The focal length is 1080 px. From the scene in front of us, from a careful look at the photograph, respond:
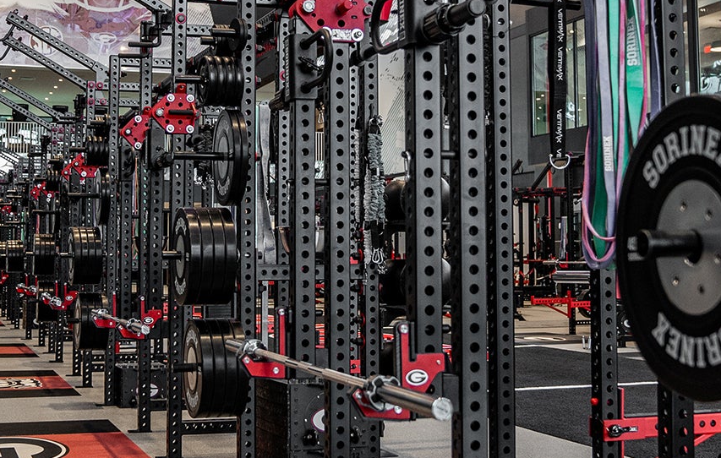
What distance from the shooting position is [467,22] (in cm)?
254

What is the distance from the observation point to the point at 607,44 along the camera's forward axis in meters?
2.49

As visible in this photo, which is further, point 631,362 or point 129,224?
point 631,362

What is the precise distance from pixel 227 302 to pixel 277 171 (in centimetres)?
85

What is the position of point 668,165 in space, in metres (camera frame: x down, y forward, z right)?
(-0.10, 1.66, 0.47)

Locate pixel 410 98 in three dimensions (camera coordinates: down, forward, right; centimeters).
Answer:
(-33, 271, 13)

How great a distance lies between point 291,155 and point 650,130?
8.15ft

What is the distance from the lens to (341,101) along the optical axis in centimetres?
335

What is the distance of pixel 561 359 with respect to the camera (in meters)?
10.0

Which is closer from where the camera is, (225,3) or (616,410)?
(616,410)

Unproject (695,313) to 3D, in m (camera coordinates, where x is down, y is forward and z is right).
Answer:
(0.12, 1.60, 0.49)

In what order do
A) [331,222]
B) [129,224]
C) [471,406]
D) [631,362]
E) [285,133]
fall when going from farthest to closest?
1. [631,362]
2. [129,224]
3. [285,133]
4. [331,222]
5. [471,406]

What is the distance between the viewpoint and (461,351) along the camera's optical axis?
255 centimetres

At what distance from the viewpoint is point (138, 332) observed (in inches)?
227

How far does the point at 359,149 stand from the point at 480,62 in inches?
103

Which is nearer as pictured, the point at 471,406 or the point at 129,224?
the point at 471,406

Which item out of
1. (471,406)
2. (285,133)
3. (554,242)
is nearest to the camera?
(471,406)

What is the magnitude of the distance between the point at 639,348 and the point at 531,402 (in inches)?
222

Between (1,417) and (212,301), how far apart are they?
2.73 m

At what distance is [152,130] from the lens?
19.4 ft

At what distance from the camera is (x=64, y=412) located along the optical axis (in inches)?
270

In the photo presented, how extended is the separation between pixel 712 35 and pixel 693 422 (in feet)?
52.6

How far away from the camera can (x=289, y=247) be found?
4033 millimetres
